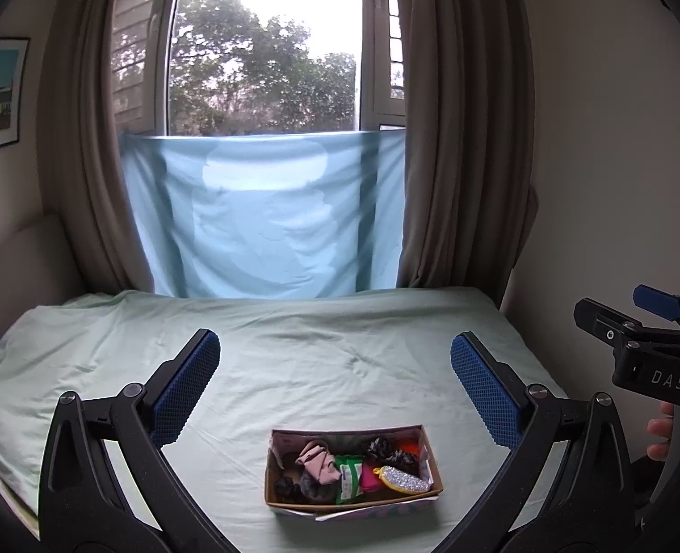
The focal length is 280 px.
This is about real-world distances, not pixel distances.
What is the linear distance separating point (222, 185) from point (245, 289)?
0.505m

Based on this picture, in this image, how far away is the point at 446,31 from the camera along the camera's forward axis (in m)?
0.602

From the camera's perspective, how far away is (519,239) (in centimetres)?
98.9

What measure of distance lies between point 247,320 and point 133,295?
0.573 metres

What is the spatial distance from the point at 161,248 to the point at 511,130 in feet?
5.307

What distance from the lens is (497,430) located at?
0.235 ft

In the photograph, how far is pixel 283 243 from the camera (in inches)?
47.37

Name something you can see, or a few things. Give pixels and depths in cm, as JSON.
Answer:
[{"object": "shallow cardboard box", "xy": [417, 437], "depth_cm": 50.9}, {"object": "light blue sheet", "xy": [270, 221], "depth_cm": 114.6}, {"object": "green packet", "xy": [349, 477], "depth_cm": 42.6}, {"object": "pink cloth", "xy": [316, 462], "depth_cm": 43.7}, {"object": "glittery pouch", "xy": [405, 479], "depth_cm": 40.4}, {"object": "bed", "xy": [314, 338], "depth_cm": 86.1}]

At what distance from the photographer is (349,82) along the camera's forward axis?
913mm

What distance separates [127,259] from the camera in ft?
3.055

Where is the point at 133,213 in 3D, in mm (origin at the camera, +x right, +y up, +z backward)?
(-954, 268, -987)

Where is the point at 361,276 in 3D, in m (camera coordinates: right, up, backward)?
(0.100, 0.000, -1.304)

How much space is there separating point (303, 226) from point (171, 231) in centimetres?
62.4

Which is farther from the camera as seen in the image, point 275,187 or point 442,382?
point 275,187

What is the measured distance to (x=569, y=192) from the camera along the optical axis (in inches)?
27.07

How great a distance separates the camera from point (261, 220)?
1.137 meters

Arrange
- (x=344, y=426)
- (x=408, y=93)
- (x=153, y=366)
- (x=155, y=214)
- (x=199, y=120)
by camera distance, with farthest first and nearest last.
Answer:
(x=155, y=214)
(x=199, y=120)
(x=408, y=93)
(x=153, y=366)
(x=344, y=426)

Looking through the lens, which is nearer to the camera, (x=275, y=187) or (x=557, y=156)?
(x=557, y=156)
